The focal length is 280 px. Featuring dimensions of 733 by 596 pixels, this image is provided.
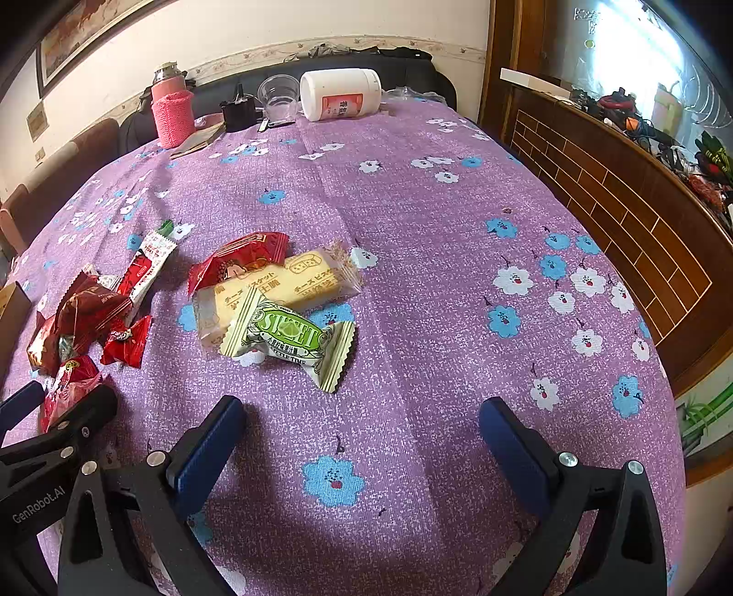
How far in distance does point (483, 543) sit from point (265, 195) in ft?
0.893

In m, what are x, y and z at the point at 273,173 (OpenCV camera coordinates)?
(-0.087, -0.140, 0.242)

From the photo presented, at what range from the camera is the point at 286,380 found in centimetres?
12.0

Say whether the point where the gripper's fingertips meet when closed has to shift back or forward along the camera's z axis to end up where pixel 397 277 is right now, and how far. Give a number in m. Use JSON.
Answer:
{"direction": "forward", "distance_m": 0.026}

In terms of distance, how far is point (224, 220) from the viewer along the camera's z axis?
197 mm

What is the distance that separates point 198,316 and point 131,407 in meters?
0.066

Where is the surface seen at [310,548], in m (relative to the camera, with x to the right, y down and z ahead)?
(-0.019, 0.087, 0.078)

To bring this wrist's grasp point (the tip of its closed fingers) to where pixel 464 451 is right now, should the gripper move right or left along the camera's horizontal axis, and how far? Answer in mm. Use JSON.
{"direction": "right", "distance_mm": 40}

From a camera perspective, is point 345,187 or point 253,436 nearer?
point 253,436

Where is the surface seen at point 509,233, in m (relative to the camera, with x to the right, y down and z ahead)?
(0.106, -0.060, 0.177)

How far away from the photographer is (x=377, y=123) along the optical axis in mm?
328

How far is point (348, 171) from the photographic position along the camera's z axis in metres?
0.233

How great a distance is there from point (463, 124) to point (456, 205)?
0.853ft

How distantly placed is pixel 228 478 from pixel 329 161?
27.4cm

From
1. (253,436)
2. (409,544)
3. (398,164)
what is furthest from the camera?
(398,164)

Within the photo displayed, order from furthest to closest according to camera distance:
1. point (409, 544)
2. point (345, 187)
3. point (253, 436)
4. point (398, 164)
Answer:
point (398, 164)
point (345, 187)
point (253, 436)
point (409, 544)

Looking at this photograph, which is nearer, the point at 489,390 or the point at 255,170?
the point at 489,390

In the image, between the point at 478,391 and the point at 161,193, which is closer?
the point at 478,391

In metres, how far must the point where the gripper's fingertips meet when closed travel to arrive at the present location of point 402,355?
0.026

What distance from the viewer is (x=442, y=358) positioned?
12.5 cm

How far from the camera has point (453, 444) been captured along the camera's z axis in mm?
102

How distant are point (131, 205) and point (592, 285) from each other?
18.01 inches

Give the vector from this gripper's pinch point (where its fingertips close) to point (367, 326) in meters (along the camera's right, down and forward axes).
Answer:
(0.002, -0.032, 0.007)

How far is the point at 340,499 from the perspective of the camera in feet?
0.297

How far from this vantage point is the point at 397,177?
0.732 ft

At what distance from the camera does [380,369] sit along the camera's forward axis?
0.123 m

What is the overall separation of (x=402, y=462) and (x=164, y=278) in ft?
0.610
